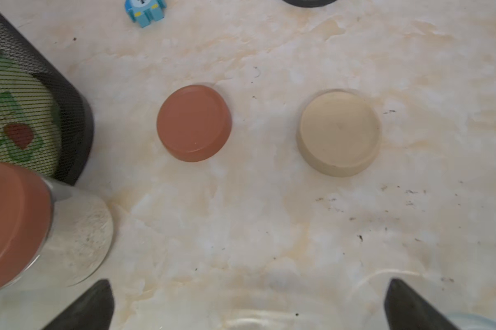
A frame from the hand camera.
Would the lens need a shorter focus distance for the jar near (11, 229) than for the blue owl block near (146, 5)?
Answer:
yes
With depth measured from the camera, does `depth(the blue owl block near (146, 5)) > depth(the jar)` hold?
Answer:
yes
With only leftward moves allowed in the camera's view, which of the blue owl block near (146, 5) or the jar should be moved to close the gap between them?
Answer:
the blue owl block
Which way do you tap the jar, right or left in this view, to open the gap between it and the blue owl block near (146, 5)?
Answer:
left
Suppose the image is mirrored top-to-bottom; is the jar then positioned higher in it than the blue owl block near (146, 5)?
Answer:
yes
